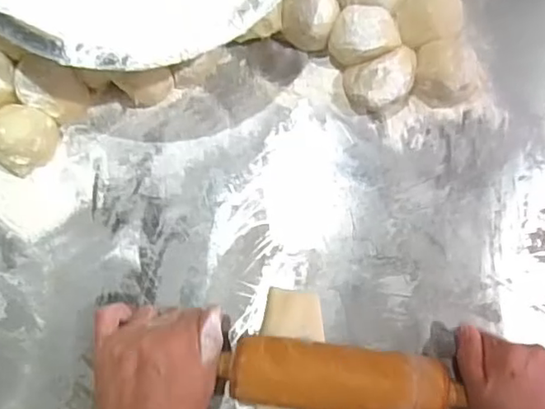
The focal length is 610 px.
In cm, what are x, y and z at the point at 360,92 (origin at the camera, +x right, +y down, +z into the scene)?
(7.4, -9.2, 50.3)

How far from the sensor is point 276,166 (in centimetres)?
54.1

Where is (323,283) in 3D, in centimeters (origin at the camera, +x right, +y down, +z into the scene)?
(4.5, 6.9, 52.6)

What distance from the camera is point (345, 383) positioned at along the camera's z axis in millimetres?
454

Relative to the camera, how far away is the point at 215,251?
1.751ft

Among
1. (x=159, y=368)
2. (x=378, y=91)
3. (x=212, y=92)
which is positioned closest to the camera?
(x=159, y=368)

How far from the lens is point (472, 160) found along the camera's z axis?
532 mm

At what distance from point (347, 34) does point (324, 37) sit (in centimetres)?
2.4

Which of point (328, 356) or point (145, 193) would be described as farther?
point (145, 193)

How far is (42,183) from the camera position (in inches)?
21.44

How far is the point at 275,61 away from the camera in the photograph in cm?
54.9

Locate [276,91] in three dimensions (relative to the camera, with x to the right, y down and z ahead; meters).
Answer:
(0.005, -0.101, 0.547)

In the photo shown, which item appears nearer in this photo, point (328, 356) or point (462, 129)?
point (328, 356)

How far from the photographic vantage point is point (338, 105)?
1.784 ft

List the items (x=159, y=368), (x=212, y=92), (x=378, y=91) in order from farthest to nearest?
(x=212, y=92), (x=378, y=91), (x=159, y=368)

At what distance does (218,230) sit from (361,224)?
0.125m

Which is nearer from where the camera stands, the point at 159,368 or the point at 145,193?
the point at 159,368

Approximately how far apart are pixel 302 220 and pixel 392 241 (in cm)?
8.1

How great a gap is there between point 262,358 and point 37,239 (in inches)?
9.00

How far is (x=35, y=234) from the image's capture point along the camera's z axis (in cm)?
54.0

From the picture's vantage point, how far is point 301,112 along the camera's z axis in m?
0.545

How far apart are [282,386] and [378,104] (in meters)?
0.240

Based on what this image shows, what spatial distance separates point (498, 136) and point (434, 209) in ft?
0.292
